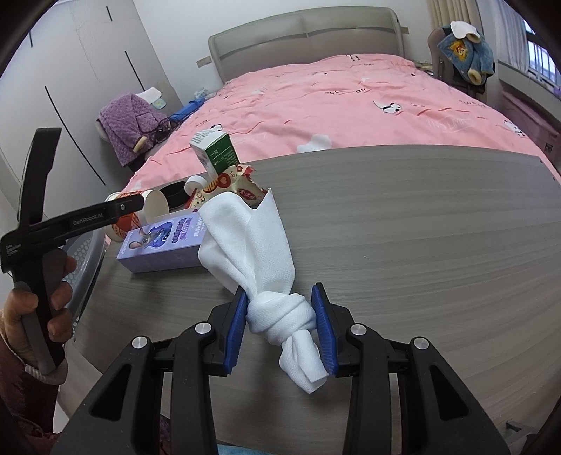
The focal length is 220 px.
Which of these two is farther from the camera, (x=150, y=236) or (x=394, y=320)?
(x=150, y=236)

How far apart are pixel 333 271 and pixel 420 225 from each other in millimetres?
88

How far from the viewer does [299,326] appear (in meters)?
0.09

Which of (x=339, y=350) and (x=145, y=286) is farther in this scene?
(x=145, y=286)

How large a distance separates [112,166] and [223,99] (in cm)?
97.6

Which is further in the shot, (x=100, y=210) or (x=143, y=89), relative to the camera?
(x=143, y=89)

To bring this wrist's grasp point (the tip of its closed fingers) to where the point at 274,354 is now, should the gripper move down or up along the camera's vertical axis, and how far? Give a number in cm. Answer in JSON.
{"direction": "down", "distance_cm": 4.5}

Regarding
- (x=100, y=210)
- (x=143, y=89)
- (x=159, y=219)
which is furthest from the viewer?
(x=143, y=89)

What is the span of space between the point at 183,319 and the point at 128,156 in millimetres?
1386

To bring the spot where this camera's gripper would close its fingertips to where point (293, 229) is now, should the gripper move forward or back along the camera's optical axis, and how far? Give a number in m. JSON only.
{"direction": "forward", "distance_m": 0.064}

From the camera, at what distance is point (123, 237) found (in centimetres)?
22.9

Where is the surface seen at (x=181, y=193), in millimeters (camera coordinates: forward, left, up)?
(263, 134, 55)

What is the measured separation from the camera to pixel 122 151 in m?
1.02

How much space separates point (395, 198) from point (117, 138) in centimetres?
147.9

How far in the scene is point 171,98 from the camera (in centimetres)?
151.6

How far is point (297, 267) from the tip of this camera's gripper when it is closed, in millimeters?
42

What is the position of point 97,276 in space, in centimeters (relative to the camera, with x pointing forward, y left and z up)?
(23.8, 28.3, -6.5)

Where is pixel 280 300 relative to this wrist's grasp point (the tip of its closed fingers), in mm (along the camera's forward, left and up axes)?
(-30, 1, 5)

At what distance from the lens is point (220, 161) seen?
0.20 m

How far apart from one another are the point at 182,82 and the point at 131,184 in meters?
2.14

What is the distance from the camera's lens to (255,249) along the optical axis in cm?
11.2

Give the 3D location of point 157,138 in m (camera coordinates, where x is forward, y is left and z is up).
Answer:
(1.172, 0.830, 0.645)

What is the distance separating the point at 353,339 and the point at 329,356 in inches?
0.42

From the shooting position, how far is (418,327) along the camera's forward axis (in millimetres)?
112

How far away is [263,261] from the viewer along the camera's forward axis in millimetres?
109

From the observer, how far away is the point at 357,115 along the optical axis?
44.3 cm

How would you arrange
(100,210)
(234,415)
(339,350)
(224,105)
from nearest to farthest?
(339,350) → (234,415) → (100,210) → (224,105)
